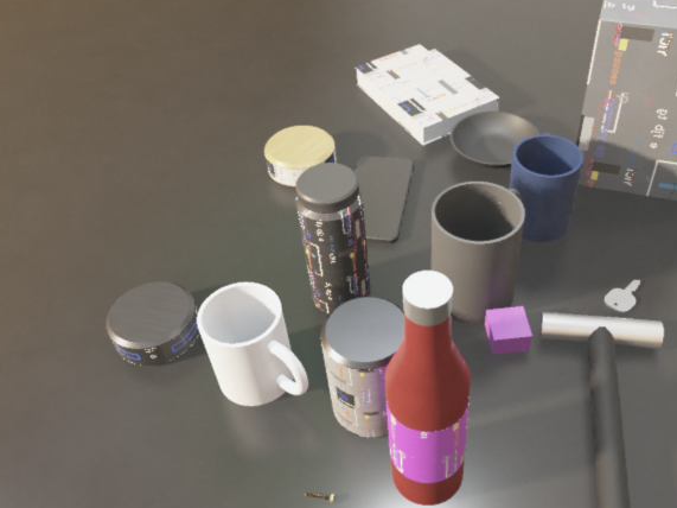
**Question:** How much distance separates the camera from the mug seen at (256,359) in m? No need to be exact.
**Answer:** 0.61 m

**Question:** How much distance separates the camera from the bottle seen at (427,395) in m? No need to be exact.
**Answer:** 0.47 m

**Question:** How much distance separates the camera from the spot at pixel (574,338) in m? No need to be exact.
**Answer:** 0.66 m

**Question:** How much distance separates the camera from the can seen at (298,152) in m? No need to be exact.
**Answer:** 0.86 m

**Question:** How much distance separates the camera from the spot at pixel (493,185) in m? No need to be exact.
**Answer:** 0.67 m

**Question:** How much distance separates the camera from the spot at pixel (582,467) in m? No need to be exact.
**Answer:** 0.58 m

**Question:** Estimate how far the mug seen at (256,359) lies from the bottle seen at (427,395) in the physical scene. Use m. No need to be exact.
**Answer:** 0.19 m

